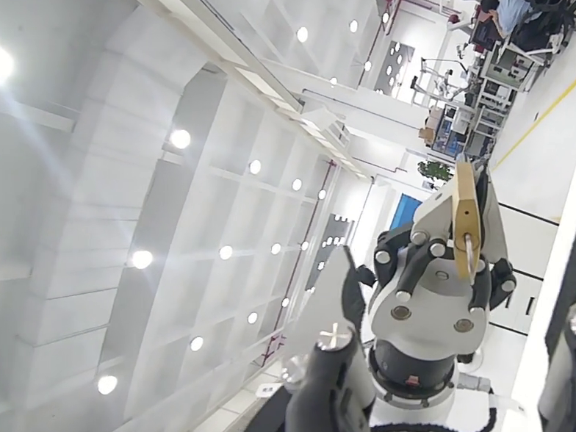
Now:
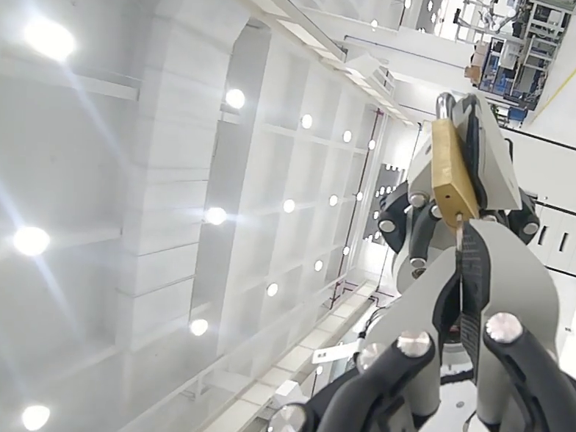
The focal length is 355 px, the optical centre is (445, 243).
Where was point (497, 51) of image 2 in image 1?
[450, 116]
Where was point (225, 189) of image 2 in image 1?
[155, 231]
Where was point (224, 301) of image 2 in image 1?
[139, 355]
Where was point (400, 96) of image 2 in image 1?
[354, 150]
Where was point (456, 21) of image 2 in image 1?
[413, 87]
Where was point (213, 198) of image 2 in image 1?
[141, 239]
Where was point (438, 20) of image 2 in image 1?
[396, 84]
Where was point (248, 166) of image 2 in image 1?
[186, 208]
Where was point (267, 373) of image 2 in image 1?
out of view
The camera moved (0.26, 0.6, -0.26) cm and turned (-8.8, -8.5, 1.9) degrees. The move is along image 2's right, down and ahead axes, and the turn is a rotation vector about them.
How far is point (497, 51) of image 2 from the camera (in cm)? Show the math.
Match in image 1: (450, 116)
Lens distortion: small
With the camera's turn undone = (450, 116) rotated by (8.8, 8.5, -1.9) degrees = (500, 47)
Parallax in y = 47 − 51 = -4 px, too small to triangulate
Estimated depth ≈ 579.5 cm
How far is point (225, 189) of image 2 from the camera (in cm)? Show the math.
Match in image 1: (155, 231)
Lens distortion: too large to triangulate
Estimated depth ≈ 443.8 cm
